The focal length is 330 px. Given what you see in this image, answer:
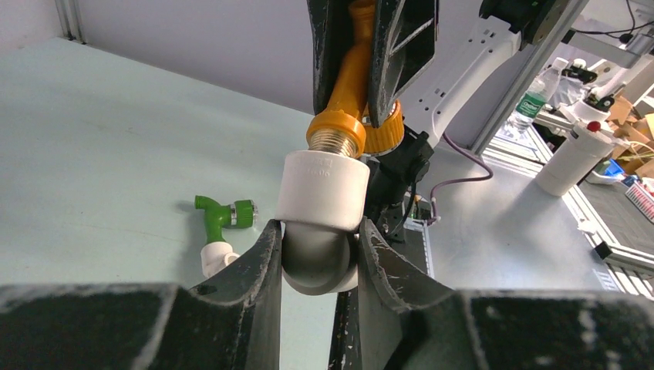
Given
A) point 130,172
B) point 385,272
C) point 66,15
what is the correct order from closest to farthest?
point 385,272, point 130,172, point 66,15

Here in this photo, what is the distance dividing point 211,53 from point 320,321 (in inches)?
26.59

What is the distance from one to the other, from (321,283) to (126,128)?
57.3cm

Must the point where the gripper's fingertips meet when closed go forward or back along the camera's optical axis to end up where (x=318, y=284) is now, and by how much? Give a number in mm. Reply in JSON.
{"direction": "back", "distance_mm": 21}

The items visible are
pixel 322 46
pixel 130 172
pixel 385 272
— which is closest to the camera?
pixel 385 272

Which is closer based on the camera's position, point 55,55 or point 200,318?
point 200,318

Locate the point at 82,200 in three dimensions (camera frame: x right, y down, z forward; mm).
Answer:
(-328, 19, 435)

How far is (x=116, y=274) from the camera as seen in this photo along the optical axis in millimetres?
375

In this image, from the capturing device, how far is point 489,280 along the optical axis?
52.3 cm

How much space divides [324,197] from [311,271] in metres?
0.03

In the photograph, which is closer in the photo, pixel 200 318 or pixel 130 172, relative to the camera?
pixel 200 318

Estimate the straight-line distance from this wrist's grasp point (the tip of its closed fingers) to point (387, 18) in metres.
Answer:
0.10

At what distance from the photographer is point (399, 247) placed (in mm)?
521

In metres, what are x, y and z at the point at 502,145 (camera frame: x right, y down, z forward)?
(0.485, -0.113, 0.925)

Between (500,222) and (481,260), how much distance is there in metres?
0.14

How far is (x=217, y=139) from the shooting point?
608 mm

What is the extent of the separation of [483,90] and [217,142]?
1.982ft

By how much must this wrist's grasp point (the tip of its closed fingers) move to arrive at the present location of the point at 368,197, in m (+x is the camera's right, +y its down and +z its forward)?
(0.070, 0.003, 0.426)

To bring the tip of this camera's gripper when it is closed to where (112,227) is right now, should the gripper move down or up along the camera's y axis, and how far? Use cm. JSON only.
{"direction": "down", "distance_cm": 3.6}

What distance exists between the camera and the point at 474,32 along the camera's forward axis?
0.47m

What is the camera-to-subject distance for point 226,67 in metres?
0.81

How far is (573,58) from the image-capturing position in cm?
110.9

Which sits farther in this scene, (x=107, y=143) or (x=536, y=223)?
(x=536, y=223)

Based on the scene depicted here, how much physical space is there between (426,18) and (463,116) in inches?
27.28

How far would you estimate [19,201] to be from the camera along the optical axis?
0.41 metres

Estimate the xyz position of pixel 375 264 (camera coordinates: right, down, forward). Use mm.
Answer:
(13, 22, 93)

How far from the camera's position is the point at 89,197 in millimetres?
441
